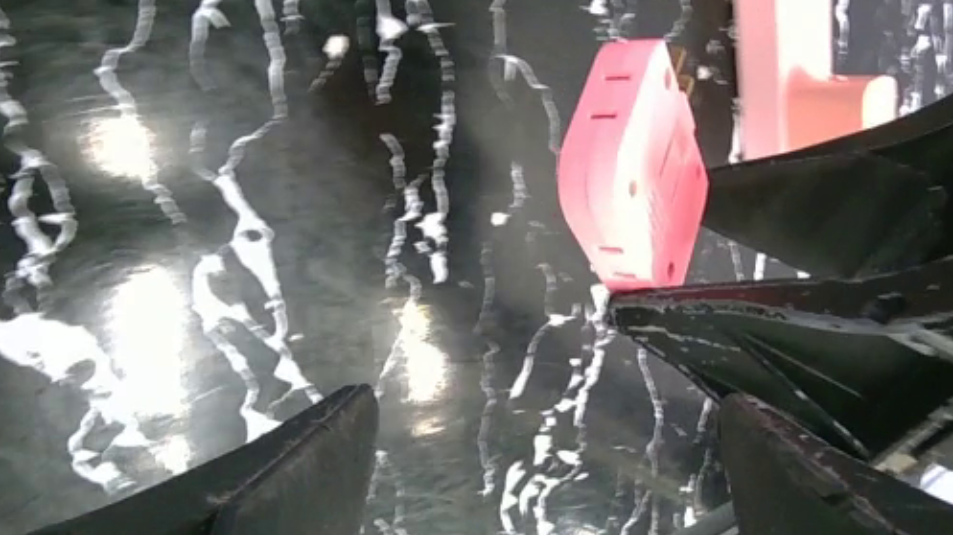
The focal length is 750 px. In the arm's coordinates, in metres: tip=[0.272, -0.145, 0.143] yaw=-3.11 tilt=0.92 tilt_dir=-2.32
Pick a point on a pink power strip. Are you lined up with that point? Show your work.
Pink power strip: pixel (629, 179)
Going straight down, the gripper lands at: (278, 288)
Gap right in the image ≈ 0.045 m
Gap up in the image ≈ 0.041 m
Image right, in the arm's axes = (cos(yaw), sin(yaw)) = (cos(-3.11), sin(-3.11)) = (-1.000, -0.032)
Image up, in the arm's axes = (-sin(yaw), cos(yaw)) = (0.032, -1.000)
Move = gap right * image right + gap up * image up = 0.045 * (-1.000, -0.032) + 0.041 * (0.032, -1.000) = (-0.044, -0.042) m
Goal = tip + move = (0.272, -0.145) + (-0.044, -0.042) = (0.228, -0.187) m
Distance to move = sqrt((-0.044)^2 + (-0.042)^2) = 0.061 m
Lined up (within 0.02 m)? 0.061 >= 0.02, so no
